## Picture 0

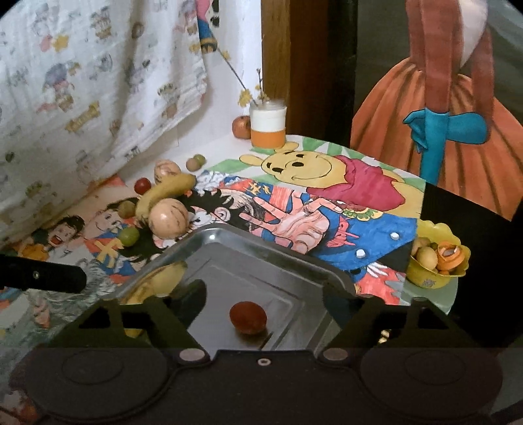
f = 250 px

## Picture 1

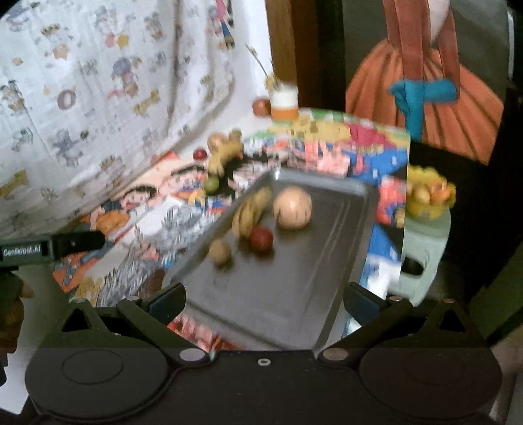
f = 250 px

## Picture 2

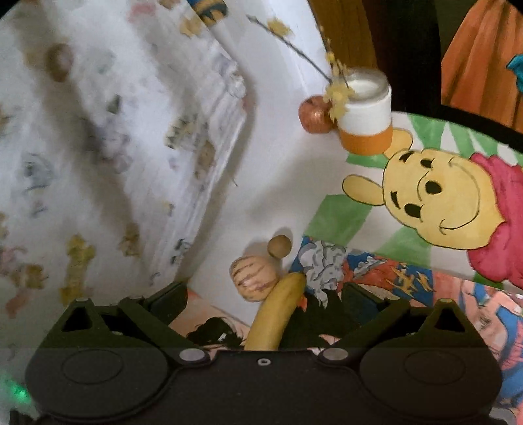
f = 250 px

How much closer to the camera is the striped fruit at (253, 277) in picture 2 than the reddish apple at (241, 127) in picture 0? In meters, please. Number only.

0.324

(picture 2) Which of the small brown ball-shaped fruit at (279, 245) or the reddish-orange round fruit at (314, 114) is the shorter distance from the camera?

small brown ball-shaped fruit

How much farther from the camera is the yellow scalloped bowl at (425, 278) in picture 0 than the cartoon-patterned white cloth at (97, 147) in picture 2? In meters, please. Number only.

0.305

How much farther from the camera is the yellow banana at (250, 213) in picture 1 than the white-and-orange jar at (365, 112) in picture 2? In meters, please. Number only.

0.074

